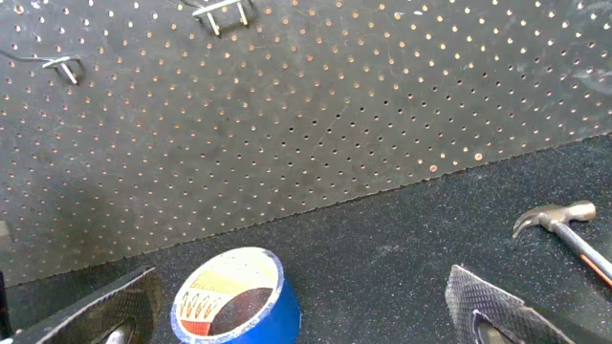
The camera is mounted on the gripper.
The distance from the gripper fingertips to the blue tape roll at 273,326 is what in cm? 14.2
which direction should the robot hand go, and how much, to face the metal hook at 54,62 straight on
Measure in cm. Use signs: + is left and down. (25.0, -2.7)
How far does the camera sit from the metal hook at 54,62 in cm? 30.5
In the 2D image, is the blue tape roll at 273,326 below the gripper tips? yes
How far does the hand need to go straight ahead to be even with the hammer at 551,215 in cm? 13.8
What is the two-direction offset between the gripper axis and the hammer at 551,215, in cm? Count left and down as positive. (-19.9, 7.5)
